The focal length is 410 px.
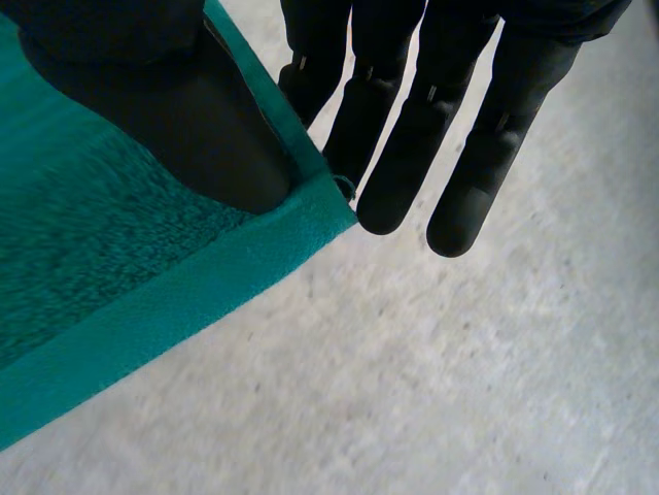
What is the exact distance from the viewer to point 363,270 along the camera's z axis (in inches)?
24.14

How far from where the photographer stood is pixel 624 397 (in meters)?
0.890

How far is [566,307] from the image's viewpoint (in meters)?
0.816

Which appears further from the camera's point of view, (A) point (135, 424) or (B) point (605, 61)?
(B) point (605, 61)

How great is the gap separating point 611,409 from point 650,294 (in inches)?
11.74

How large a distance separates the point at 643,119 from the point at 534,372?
676mm

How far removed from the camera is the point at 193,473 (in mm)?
491

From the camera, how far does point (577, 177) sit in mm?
848

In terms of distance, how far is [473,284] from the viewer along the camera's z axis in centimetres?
70.9

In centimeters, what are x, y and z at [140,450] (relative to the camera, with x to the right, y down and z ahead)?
(-21.5, 23.9, 46.7)

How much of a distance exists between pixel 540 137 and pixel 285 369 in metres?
0.666

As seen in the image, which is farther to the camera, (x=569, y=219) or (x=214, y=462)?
(x=569, y=219)

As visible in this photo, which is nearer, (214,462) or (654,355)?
(214,462)

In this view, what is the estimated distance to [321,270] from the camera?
22.92 inches

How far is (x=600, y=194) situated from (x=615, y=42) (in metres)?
0.359

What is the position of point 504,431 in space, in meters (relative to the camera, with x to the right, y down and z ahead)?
(0.321, 0.337, 0.724)

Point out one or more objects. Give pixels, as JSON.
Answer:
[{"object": "towel", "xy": [123, 300]}]

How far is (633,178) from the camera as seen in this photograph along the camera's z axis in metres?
0.941
